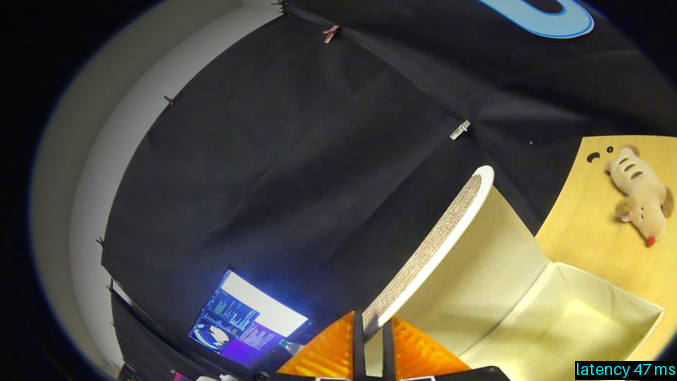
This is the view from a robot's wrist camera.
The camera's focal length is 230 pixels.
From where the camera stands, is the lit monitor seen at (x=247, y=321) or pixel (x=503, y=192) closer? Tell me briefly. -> The lit monitor seen at (x=247, y=321) is closer to the camera.
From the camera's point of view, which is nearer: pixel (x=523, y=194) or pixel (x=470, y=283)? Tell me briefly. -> pixel (x=470, y=283)
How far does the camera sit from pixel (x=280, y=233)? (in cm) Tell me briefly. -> Maybe 79.3cm.
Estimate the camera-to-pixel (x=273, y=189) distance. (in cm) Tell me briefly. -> That's 80.6cm.
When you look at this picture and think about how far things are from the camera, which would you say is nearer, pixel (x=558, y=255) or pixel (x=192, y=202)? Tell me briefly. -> Looks like pixel (x=558, y=255).
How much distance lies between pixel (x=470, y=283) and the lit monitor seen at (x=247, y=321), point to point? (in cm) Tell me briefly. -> Estimated: 79.7cm.
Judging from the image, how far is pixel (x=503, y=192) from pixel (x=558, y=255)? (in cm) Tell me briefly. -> Best guess: 51.8cm.
